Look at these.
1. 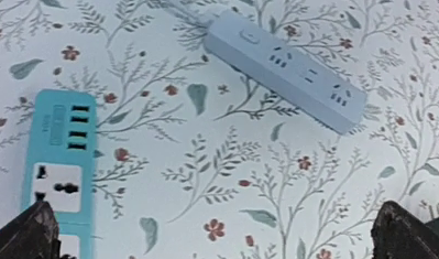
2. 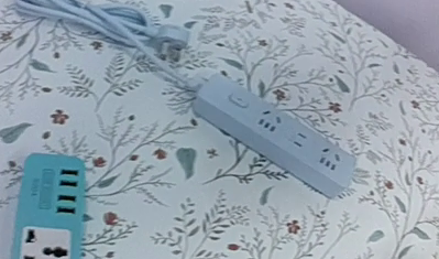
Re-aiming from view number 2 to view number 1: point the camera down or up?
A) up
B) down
B)
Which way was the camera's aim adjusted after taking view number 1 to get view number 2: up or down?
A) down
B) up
B)
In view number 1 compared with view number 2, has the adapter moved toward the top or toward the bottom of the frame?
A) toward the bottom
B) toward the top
B)
